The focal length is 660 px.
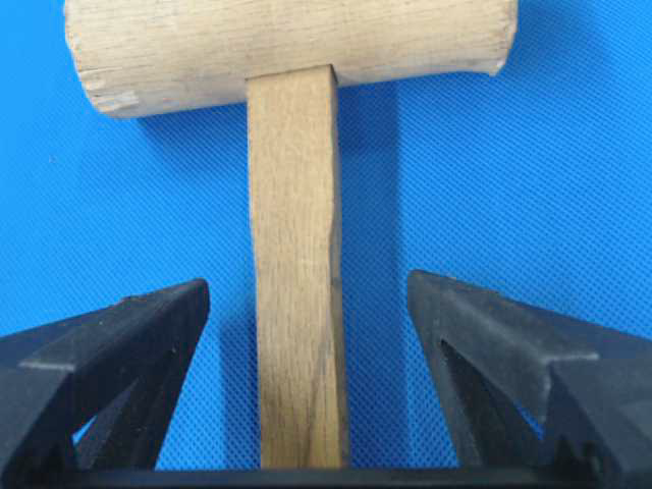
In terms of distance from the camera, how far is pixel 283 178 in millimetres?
144

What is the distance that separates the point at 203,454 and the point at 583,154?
0.120m

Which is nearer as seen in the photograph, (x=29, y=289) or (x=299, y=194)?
(x=299, y=194)

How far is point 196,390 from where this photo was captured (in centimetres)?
16.3

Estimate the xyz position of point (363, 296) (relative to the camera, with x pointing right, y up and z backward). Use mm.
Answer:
(10, -10, -160)

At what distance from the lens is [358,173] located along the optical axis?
0.565 feet

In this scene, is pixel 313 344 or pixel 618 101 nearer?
pixel 313 344

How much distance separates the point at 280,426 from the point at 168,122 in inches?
3.80

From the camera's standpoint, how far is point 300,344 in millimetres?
134

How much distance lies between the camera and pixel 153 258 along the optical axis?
172 millimetres

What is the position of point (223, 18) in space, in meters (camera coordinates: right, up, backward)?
(-0.021, 0.051, -0.144)

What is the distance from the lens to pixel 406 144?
0.175m

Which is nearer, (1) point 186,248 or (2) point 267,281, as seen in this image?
(2) point 267,281

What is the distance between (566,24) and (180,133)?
10.9 centimetres

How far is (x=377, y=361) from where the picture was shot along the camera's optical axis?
154 millimetres

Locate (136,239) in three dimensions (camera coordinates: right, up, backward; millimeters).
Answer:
(-49, 4, -175)

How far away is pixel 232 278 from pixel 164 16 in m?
0.063

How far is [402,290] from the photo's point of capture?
159 millimetres

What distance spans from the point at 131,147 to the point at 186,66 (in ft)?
0.149

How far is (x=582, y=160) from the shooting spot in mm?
164

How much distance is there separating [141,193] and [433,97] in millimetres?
84
